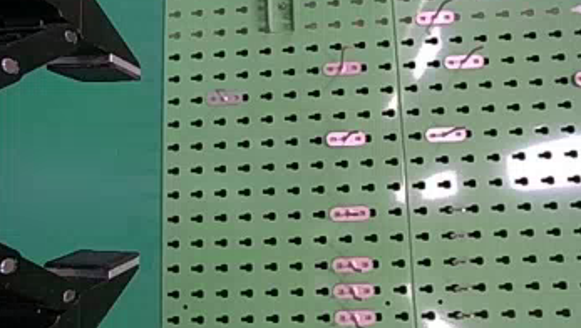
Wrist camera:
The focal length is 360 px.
Question: Camera distance of the spot at x=568, y=235? (in cm) Answer in JSON.
Answer: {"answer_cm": 68.5}

Question: please estimate depth for the spot at x=523, y=151
(in cm) Answer in JSON.
Answer: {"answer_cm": 71.3}

Question: What's the range from the camera to the spot at x=216, y=183? (in cm) Answer in JSON.
Answer: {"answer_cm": 75.3}

Question: The spot at x=169, y=101 — depth? (in cm) Answer in JSON.
Answer: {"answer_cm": 78.4}

Question: The spot at x=245, y=20 from the spot at x=523, y=151, distance? (in cm) Answer in JSON.
Answer: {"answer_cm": 64.2}

Question: How far off is the spot at x=422, y=144 from whoever took this picture? (in cm) Answer in JSON.
Answer: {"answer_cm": 73.2}

Question: Find the distance between the spot at x=245, y=20 and the camera. (in cm) Answer in JSON.
Answer: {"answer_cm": 79.9}

